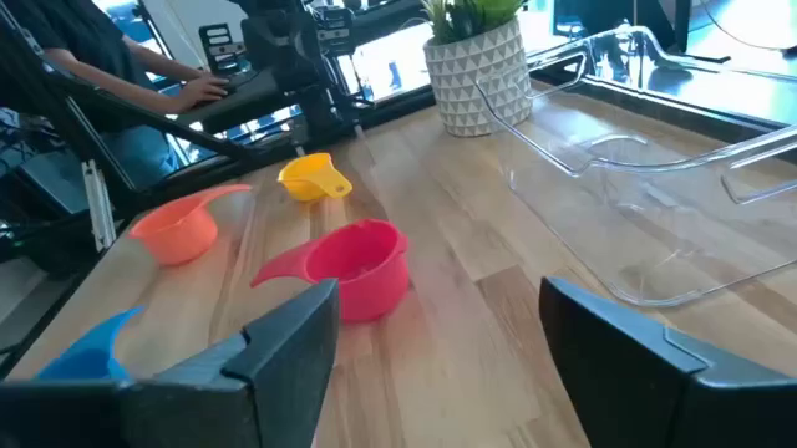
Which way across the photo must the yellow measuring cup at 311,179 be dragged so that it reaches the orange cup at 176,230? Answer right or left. left
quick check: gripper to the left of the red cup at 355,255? no
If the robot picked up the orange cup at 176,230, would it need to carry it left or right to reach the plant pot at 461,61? right
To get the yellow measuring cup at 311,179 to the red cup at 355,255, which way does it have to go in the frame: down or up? down
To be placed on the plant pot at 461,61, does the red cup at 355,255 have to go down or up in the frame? up
